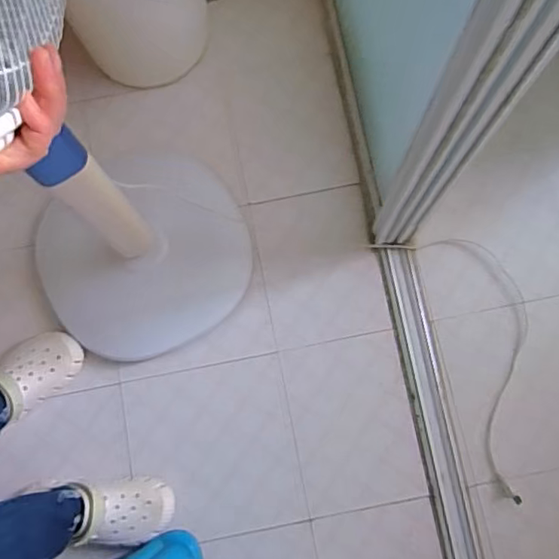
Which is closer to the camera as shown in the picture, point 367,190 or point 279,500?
point 279,500

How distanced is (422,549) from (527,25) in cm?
83.0

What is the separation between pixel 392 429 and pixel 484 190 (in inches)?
20.07

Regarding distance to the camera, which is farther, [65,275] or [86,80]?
[86,80]

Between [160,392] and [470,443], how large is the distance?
1.886 ft

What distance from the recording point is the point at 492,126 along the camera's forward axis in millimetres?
596

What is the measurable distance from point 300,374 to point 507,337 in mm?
393

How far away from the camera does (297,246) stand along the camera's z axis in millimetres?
1038

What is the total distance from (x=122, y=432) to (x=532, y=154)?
980mm

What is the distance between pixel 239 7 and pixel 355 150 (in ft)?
1.353

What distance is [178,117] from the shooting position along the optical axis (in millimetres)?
1125

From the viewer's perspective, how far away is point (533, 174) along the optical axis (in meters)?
1.103

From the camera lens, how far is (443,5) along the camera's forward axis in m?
1.148

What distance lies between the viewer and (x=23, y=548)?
74.1cm

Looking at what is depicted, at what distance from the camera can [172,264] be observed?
1009mm

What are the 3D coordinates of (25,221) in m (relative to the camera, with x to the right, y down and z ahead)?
(-0.514, -0.118, 1.084)

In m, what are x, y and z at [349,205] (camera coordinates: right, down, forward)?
(0.138, -0.147, 1.061)

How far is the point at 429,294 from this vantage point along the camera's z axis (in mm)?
1021

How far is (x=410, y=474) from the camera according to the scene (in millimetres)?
954

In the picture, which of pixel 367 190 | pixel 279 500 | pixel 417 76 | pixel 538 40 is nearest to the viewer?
pixel 538 40

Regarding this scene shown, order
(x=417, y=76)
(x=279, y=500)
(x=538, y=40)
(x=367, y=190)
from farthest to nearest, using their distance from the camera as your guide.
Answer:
(x=417, y=76) → (x=367, y=190) → (x=279, y=500) → (x=538, y=40)

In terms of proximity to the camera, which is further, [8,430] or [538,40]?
[8,430]

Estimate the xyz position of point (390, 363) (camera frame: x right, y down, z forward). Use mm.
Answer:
(206, 156, 996)
